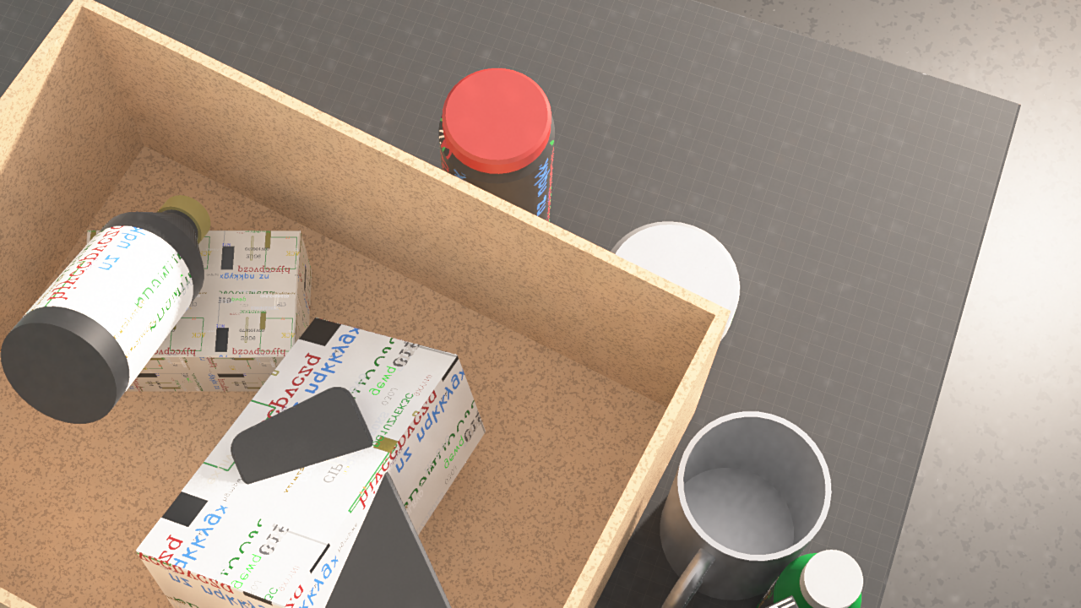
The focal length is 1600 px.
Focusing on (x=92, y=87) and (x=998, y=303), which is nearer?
(x=92, y=87)

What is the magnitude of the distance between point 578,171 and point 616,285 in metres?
0.203

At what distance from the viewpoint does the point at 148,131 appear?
1.013 meters

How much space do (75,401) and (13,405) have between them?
17.0cm

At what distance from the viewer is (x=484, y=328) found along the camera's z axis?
3.279 ft

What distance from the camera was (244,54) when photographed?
1072 mm

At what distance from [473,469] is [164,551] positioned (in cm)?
20.6

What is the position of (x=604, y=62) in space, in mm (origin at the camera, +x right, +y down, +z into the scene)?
(43, -162, 1076)

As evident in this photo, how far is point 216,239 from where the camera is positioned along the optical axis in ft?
3.115

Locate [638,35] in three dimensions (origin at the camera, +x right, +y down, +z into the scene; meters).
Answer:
(0.066, -0.182, 1.084)

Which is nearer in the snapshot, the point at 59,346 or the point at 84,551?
the point at 59,346

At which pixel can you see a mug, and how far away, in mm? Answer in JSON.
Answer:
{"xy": [742, 507], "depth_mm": 960}

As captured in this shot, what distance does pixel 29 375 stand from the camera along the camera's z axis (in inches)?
32.39

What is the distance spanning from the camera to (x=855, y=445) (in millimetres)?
980

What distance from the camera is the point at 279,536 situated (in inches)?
32.40

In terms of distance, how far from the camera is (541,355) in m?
0.994

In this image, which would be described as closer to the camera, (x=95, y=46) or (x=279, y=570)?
(x=279, y=570)

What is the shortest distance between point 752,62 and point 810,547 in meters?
0.331
